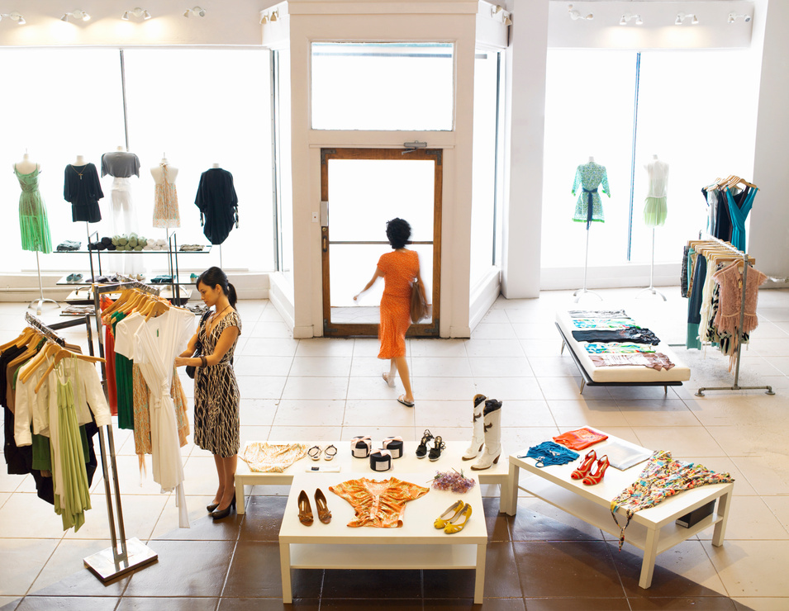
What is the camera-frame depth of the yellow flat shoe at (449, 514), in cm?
418.4
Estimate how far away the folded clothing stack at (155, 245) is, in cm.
922.7
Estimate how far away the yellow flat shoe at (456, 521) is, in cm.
412.5
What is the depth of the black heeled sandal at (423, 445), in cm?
490.6
